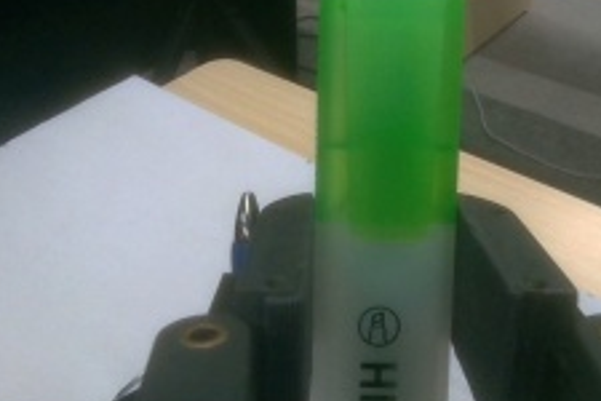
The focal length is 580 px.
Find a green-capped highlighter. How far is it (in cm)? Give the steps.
Location: (391, 20)
Opposite edges: (317, 248), (453, 252)
Apparent size = sqrt((453 - 317)^2 + (252 - 248)^2) = 136 px
True size: about 1.9 cm
Depth = focal length * true size / apparent size = 580 * 1.9 / 136 = 8.1 cm
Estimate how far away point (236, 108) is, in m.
0.496
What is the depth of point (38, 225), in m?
0.366
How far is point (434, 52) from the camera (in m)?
0.075
